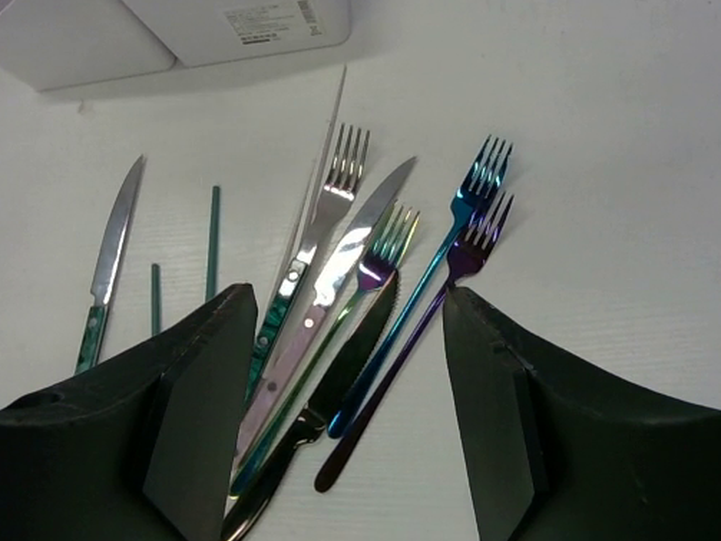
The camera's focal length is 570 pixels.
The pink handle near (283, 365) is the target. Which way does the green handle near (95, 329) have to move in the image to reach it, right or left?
Right
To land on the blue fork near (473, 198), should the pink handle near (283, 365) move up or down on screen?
Up
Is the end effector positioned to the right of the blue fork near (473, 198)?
No
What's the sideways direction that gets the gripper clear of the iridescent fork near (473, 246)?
Left
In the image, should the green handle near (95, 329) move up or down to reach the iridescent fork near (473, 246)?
Up
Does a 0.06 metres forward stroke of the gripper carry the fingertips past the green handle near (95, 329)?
No
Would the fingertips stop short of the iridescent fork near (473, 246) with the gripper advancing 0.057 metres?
Yes
